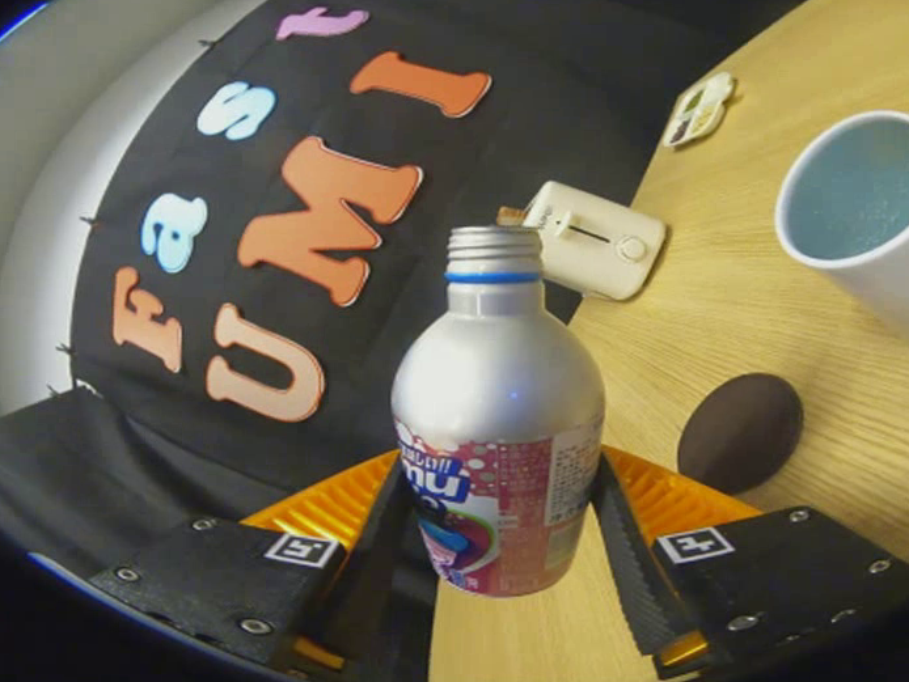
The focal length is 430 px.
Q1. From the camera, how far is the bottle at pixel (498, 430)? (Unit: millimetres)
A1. approximately 99 millimetres

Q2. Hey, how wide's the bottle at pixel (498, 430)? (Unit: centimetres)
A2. approximately 5.7 centimetres

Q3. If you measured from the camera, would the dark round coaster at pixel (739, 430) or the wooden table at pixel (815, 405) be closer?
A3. the wooden table

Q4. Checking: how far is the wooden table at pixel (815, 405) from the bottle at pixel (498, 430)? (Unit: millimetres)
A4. approximately 176 millimetres

